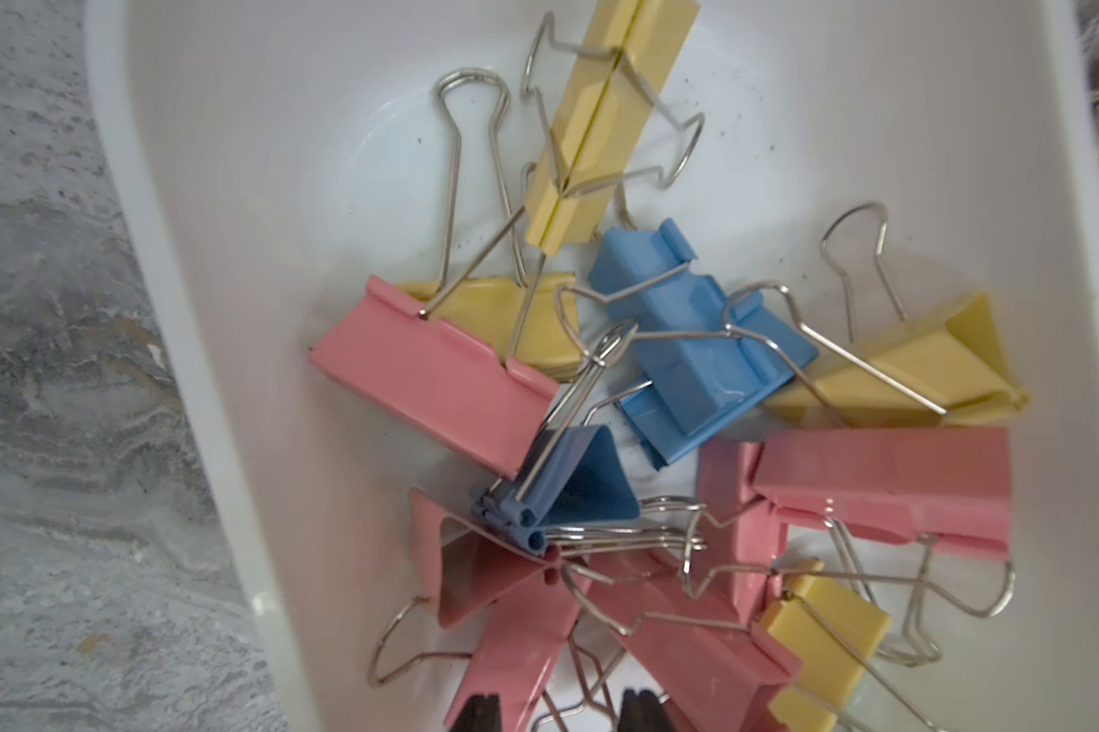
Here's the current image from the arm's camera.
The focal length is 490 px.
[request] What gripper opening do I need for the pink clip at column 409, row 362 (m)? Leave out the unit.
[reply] 0.024
